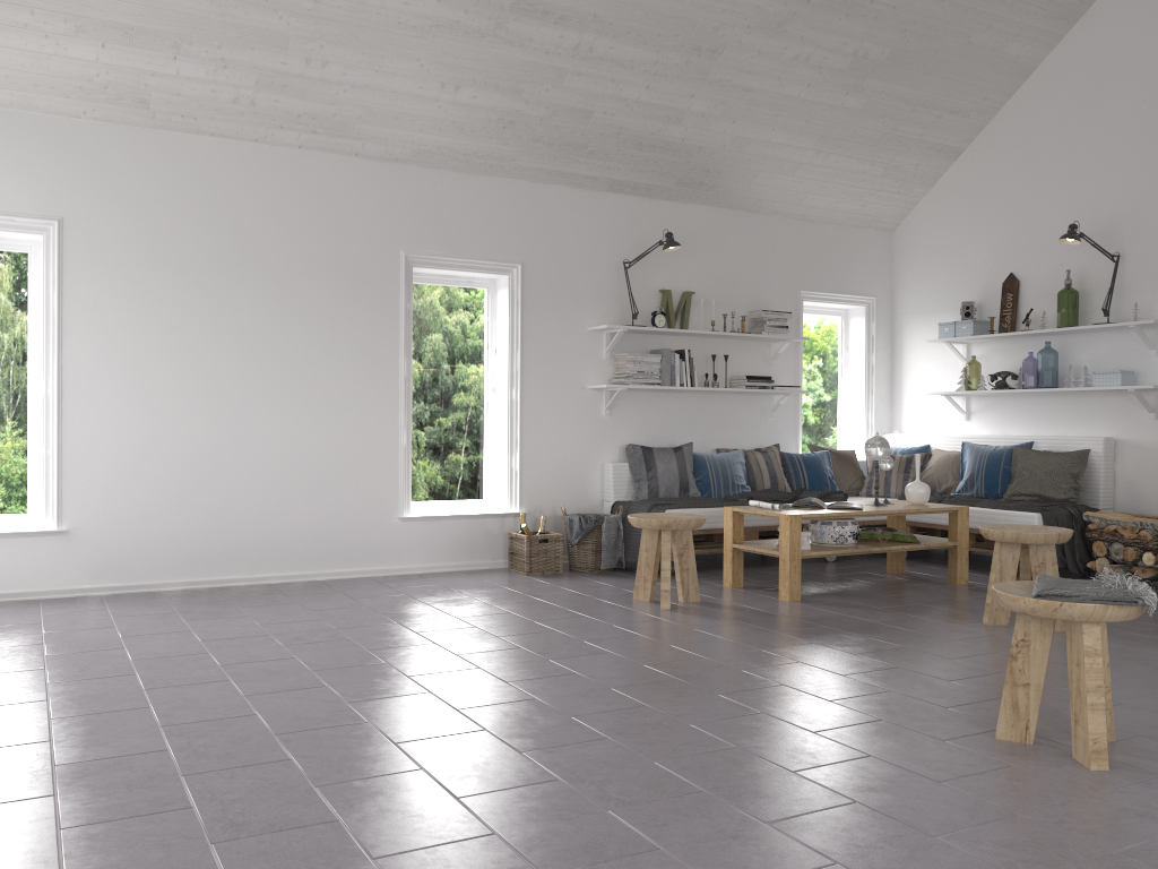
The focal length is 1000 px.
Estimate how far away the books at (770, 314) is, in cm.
774.7
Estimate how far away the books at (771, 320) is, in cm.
773.9
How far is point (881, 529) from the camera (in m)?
6.247
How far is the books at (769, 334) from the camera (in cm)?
774.4
